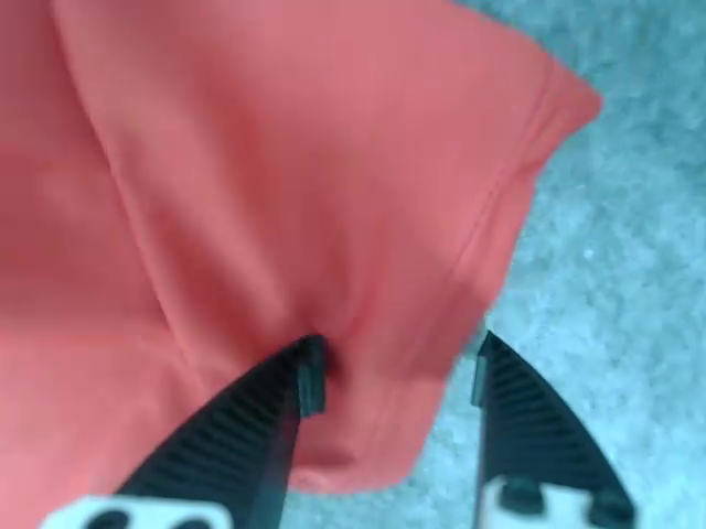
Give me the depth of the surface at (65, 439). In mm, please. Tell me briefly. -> Looks like 130 mm.
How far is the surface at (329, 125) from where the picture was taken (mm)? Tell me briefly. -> About 100 mm.
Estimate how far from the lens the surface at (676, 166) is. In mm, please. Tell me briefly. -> Looks like 107 mm.
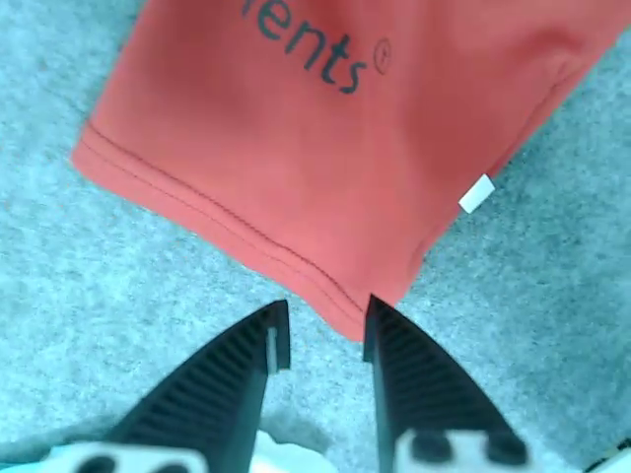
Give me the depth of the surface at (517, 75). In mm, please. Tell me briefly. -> Looks like 164 mm.
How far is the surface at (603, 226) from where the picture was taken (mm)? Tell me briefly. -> About 191 mm.
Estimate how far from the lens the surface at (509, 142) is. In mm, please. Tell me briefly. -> Looks like 173 mm.
